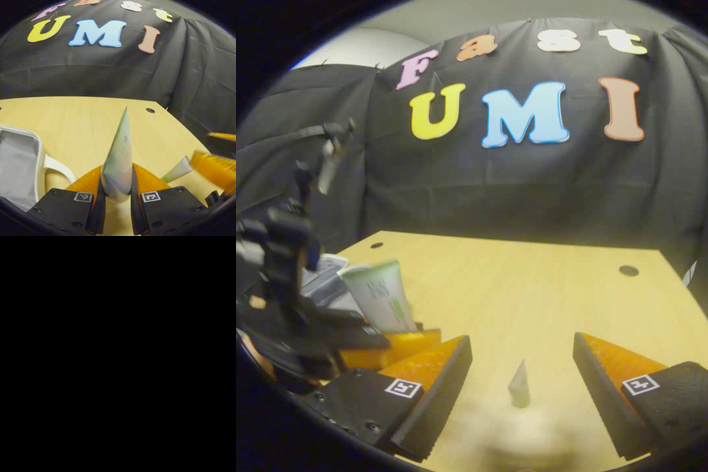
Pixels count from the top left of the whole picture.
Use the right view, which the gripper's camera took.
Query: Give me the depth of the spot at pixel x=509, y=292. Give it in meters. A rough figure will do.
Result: Approximately 0.41 meters.
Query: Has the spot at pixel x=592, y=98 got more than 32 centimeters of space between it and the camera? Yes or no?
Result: Yes.
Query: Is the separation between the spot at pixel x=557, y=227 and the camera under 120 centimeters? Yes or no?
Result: Yes.
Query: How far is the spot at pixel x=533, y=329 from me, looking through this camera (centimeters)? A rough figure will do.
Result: Approximately 30 centimeters.
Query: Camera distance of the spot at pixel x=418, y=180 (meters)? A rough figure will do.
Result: Approximately 0.90 meters.
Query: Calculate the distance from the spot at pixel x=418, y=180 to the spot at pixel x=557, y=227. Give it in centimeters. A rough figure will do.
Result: Approximately 64 centimeters.
